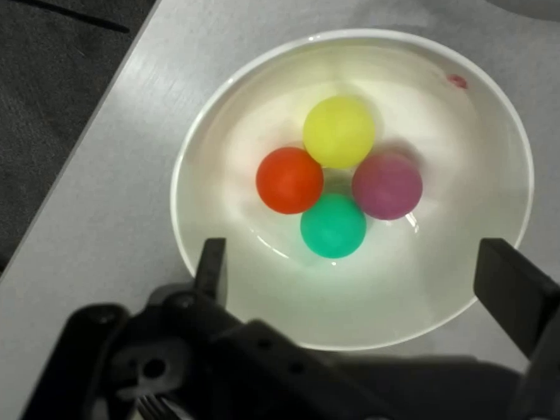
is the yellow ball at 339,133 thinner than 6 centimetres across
Yes
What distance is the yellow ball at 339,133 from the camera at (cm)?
Depth: 24.5 centimetres.
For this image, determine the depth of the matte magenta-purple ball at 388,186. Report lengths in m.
About 0.257 metres.
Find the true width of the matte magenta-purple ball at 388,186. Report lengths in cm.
I'd estimate 3.9 centimetres.
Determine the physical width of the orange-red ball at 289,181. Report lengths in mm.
Probably around 39 millimetres.
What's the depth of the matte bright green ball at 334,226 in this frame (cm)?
The depth is 26.8 centimetres.
